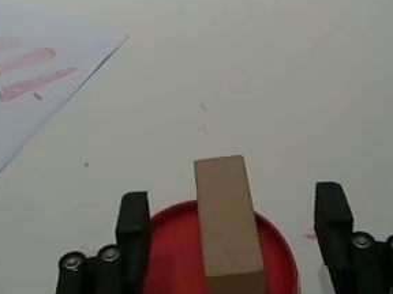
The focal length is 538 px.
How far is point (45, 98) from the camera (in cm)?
27.8
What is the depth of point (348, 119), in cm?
27.3
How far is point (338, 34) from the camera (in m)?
0.325
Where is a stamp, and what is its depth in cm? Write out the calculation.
Location: (231, 253)
Endpoints: (202, 239), (257, 233)
Apparent size = sqrt((257 - 202)**2 + (239 - 233)**2) = 55 px
Physical size ~ 1.6 cm
Depth = focal length * physical size / apparent size = 538 * 1.6 / 55 = 15.7 cm
